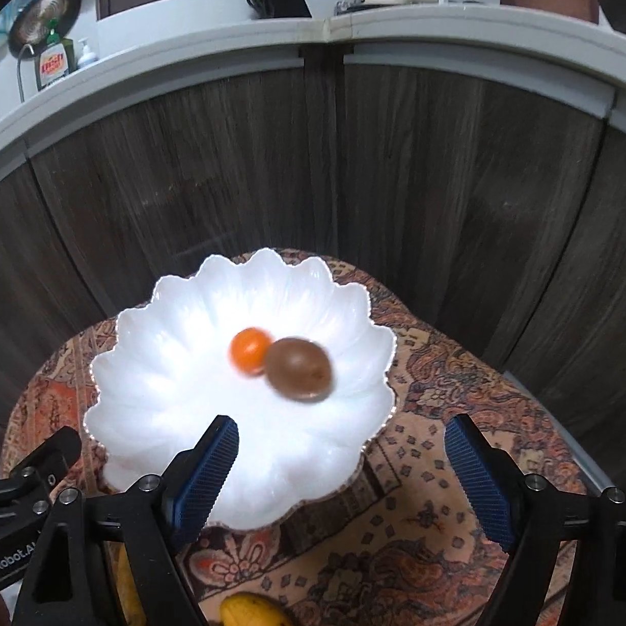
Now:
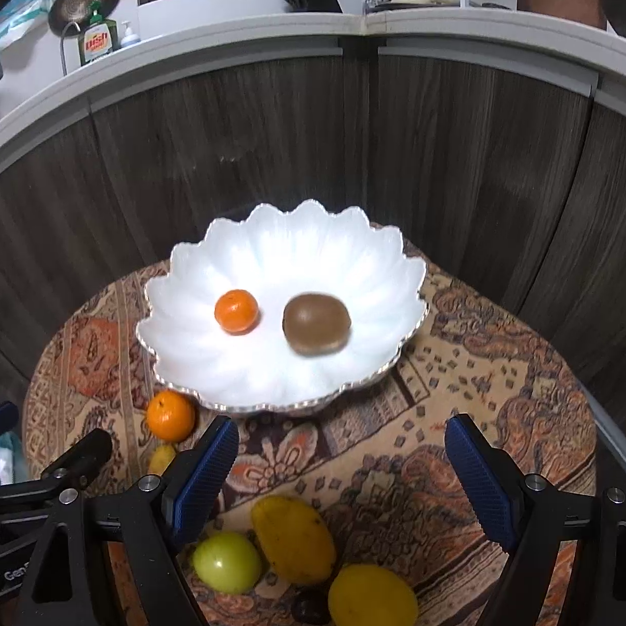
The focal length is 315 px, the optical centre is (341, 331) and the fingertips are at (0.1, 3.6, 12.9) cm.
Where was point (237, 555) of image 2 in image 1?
out of view
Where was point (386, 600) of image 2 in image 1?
out of view
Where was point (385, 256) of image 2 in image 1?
[350, 321]
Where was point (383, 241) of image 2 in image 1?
[347, 303]
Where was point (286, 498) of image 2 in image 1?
[252, 593]
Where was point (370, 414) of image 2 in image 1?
[335, 508]
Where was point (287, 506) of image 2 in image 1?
[255, 599]
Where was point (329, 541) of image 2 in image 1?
out of view
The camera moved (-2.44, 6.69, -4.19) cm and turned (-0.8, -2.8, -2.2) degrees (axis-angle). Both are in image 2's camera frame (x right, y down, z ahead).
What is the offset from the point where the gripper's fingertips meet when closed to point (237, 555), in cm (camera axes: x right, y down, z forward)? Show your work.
Match in image 1: out of view, so can't triangulate
Estimated depth: about 15.9 cm
Right of the camera: about -6.8 cm
Down from the camera: about 14.6 cm
From the fingertips = (right, down, depth) - fingertips = (-6.8, 14.6, 15.9) - (0.1, 3.6, 12.9) = (-6.9, 11.0, 3.0) cm
Between the fingers? no
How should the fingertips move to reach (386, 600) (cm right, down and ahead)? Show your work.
Match in image 1: out of view, so can't triangulate
Estimated depth: about 13.2 cm
Right of the camera: about 2.7 cm
Down from the camera: about 15.7 cm
From the fingertips = (right, down, depth) - fingertips = (2.7, 15.7, 13.2) - (0.1, 3.6, 12.9) = (2.6, 12.1, 0.3) cm
Between the fingers? no
